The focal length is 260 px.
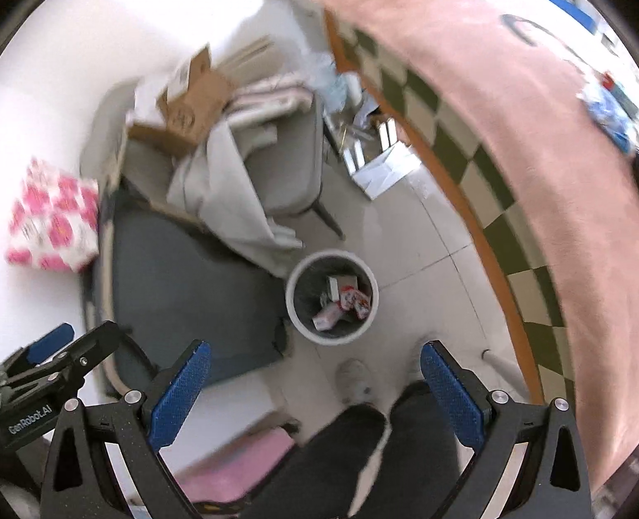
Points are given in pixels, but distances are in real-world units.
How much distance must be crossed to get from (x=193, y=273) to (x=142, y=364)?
9.70 inches

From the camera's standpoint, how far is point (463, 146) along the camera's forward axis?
24.7 cm

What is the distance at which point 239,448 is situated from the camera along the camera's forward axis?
24.33 inches

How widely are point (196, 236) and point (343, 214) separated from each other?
1.868ft

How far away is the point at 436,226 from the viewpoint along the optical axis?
85.7 cm

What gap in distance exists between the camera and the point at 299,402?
2.909ft

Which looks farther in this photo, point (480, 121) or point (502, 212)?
point (502, 212)

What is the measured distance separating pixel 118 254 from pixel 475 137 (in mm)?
564

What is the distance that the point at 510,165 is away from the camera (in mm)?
170

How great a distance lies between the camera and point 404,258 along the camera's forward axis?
87.6cm

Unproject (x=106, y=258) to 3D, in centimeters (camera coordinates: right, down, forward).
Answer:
(-36.3, -0.6, 32.0)

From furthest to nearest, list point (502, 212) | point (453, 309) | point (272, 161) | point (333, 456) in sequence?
point (453, 309), point (272, 161), point (333, 456), point (502, 212)

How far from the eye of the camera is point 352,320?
0.733m

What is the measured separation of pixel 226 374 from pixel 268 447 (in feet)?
1.128

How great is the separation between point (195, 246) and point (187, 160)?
0.714 ft

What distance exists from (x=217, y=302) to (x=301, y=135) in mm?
466

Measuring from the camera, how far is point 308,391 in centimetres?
88.3

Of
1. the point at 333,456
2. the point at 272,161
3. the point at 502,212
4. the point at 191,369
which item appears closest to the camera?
the point at 191,369

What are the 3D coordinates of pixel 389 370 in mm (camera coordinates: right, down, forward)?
(251, 394, 821)

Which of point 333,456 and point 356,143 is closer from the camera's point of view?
point 333,456

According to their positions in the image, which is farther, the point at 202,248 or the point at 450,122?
the point at 202,248

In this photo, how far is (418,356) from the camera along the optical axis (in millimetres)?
802

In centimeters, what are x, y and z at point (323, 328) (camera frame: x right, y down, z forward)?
(1.1, 19.0, 68.7)
